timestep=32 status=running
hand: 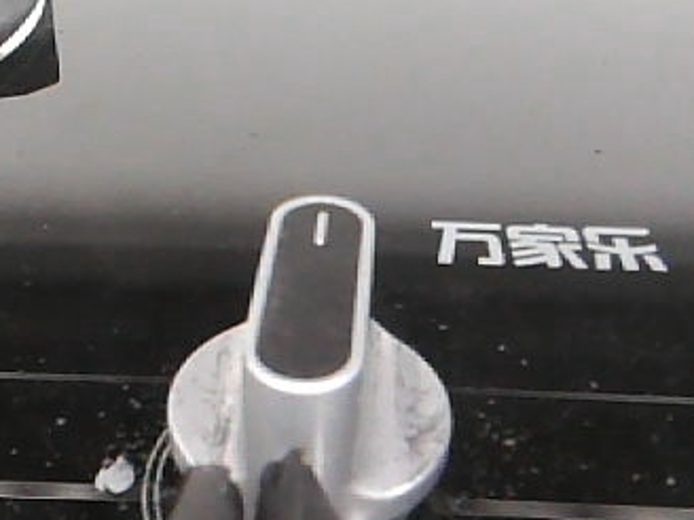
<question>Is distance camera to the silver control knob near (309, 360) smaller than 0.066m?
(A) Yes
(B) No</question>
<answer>(B)</answer>
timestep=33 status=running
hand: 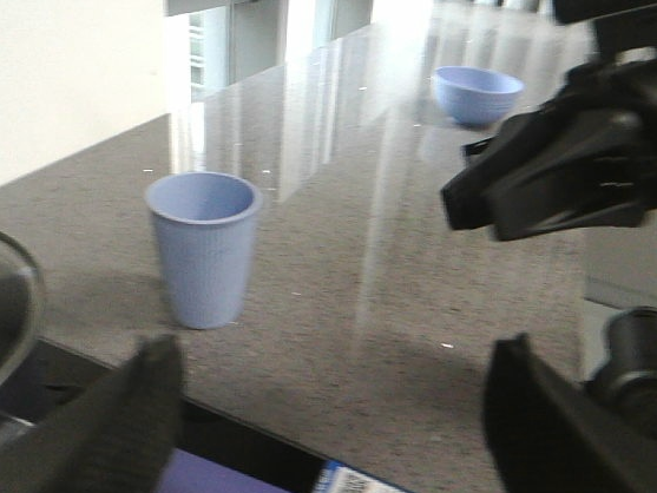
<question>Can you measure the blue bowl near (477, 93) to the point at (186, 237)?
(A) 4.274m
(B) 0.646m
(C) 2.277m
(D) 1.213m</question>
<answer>(B)</answer>
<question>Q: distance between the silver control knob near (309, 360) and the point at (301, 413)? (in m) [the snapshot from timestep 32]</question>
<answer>0.007m</answer>
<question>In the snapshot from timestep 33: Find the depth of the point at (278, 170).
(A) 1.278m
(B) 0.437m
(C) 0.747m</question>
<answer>(C)</answer>
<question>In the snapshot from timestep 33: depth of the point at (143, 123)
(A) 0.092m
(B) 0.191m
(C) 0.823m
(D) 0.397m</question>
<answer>(C)</answer>
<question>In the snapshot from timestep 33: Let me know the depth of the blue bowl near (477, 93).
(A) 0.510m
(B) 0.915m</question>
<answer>(B)</answer>
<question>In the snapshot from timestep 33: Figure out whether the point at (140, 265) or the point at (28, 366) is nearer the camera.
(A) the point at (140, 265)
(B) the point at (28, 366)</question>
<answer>(B)</answer>
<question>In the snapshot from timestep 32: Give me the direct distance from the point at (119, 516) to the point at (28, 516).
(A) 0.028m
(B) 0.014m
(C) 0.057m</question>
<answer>(B)</answer>
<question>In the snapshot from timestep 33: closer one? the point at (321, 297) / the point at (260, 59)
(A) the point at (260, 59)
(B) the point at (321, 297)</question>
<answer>(B)</answer>
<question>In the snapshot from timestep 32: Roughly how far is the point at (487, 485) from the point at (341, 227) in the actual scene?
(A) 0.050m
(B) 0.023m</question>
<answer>(A)</answer>
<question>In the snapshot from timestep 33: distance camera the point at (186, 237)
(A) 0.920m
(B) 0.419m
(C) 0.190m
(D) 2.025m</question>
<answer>(B)</answer>
